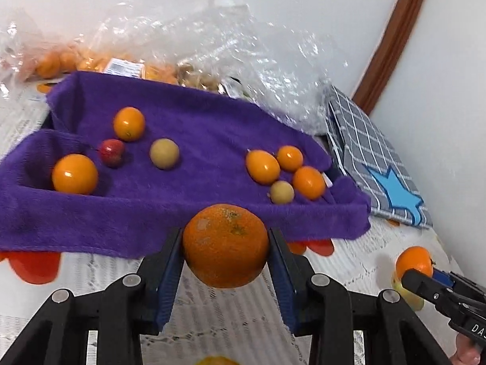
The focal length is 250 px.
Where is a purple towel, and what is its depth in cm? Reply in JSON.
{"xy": [165, 206], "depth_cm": 14.7}
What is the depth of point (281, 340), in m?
0.14
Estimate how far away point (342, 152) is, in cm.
38.0
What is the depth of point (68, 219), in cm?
12.3
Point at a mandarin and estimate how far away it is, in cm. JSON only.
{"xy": [225, 237], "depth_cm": 10.1}
